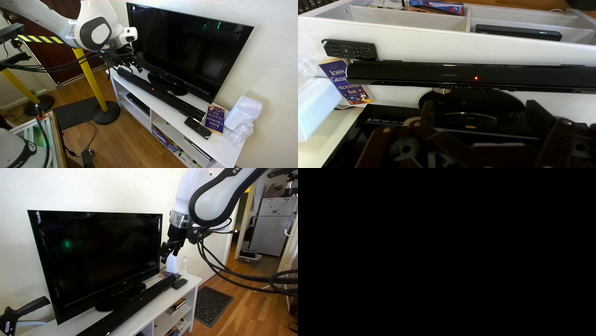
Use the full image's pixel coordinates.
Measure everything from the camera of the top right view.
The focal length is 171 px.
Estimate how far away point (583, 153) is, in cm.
11.3
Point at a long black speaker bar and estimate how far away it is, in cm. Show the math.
Location: (419, 72)
Edge pixels: (470, 88), (471, 63)
Size in the image = √((471 - 470)² + (88 - 63)²) = 25 px
Actual size ≈ 7.5 cm
Distance from the camera = focal length · actual size / size in the image = 171 · 7.5 / 25 = 51.3 cm
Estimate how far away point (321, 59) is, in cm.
60.2
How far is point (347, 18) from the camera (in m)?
0.799
